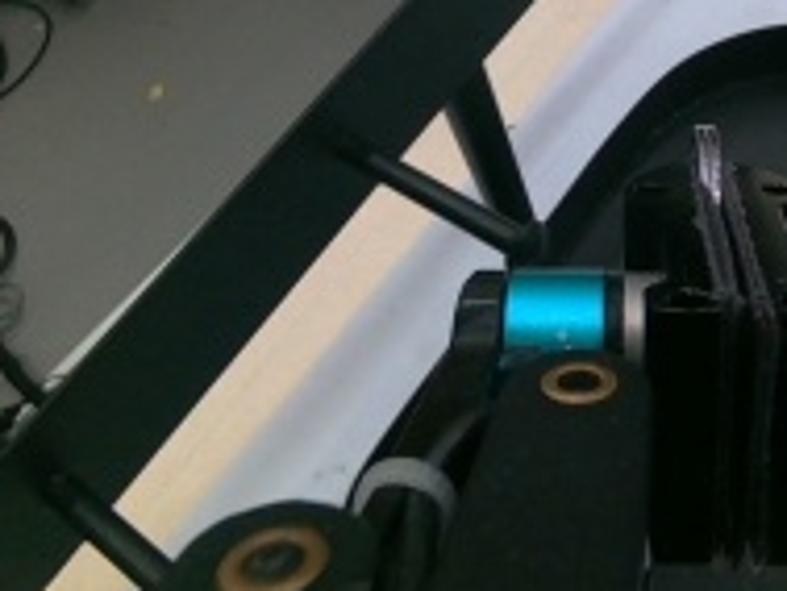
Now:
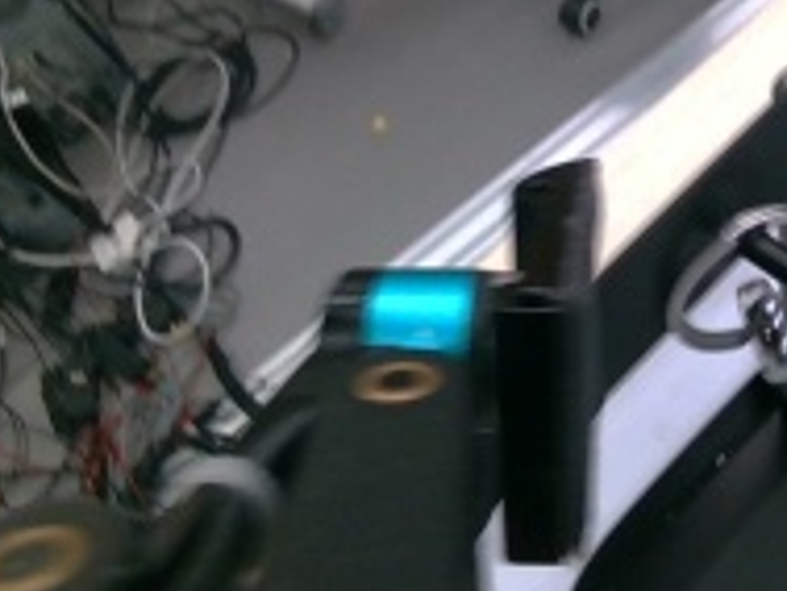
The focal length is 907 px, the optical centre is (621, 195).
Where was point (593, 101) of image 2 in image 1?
hidden
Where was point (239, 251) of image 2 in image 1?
[14, 247]
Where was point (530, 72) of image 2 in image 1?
[313, 22]
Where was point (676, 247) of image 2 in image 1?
moved
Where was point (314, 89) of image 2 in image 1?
[75, 63]
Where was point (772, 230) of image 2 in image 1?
moved
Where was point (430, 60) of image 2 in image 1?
[203, 19]
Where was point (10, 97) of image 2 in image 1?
out of view
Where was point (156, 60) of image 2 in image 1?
out of view
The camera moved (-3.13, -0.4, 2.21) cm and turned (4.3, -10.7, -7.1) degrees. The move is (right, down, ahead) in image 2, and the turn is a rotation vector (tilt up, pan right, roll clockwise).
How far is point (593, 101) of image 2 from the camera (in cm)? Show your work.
Match in image 1: hidden, so can't triangulate
Depth by eye ≈ 130.5 cm
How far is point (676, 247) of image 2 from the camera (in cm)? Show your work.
Match in image 1: it moved, so can't triangulate
Depth by eye ≈ 13.3 cm
